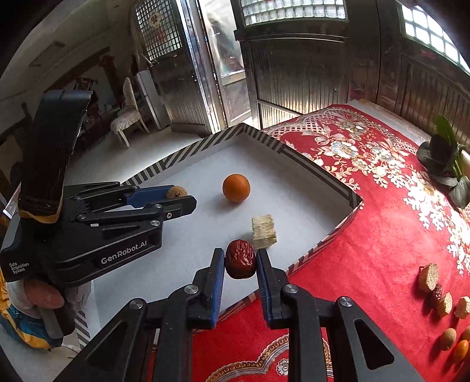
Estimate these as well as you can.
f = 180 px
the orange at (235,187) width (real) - 0.031 metres.
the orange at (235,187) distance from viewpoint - 0.200 metres.
